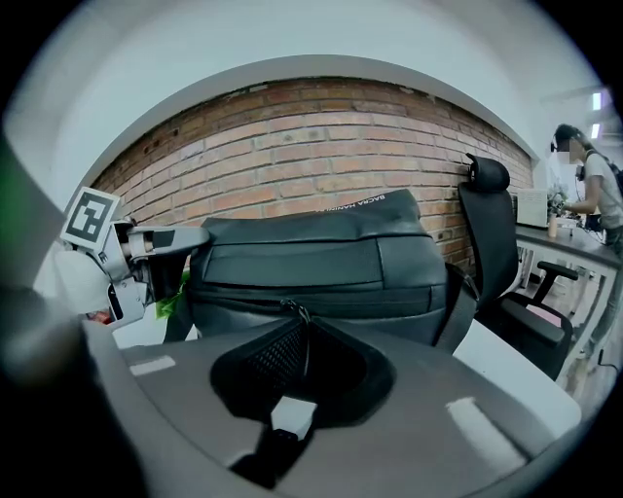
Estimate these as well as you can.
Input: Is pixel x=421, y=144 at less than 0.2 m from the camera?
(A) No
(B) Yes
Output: (A) No
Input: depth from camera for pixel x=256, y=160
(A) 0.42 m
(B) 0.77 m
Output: (A) 0.42 m
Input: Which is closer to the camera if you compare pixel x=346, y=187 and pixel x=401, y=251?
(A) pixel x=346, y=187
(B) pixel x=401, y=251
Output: (B) pixel x=401, y=251
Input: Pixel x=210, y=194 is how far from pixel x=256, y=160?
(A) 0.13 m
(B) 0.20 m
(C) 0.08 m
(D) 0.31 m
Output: (B) 0.20 m
